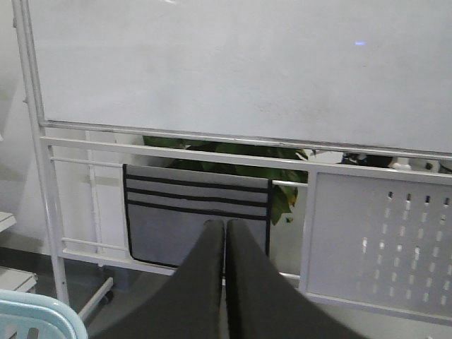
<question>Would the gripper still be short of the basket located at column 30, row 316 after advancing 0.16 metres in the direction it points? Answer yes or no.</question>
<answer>no</answer>
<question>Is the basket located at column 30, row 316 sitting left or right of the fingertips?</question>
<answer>left</answer>
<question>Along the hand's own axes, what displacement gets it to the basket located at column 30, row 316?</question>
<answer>0.156 metres to the left / 0.152 metres down / 0.122 metres forward</answer>
